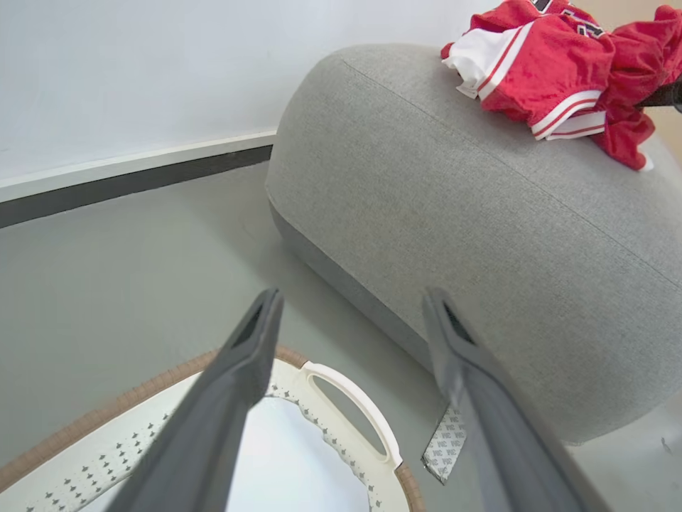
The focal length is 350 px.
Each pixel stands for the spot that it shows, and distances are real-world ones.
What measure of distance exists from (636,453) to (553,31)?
27.33 inches

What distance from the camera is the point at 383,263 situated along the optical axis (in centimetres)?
43.3

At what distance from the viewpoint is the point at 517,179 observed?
1.125 feet

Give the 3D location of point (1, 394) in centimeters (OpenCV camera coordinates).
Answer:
(-34.8, 14.1, 33.3)

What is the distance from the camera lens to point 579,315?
325 mm

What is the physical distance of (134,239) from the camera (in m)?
0.532

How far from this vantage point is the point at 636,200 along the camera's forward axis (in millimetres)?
342

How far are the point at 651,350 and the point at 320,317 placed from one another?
1.323 feet

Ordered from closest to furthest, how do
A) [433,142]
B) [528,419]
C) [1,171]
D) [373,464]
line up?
[528,419] → [373,464] → [433,142] → [1,171]

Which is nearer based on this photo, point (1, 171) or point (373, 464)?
point (373, 464)

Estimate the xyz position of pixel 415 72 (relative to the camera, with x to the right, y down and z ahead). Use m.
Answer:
(0.087, -0.211, 0.405)

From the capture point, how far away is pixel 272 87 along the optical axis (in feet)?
2.273

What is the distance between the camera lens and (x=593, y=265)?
0.316 metres

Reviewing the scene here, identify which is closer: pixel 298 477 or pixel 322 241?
pixel 298 477

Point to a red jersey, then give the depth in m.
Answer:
(528, 65), 0.324 m

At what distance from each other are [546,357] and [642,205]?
0.182 m

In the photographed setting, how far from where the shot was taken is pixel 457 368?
0.079 metres

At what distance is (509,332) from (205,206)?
537 mm

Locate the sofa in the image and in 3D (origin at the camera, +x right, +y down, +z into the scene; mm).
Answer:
(492, 235), at (154, -21, 349)
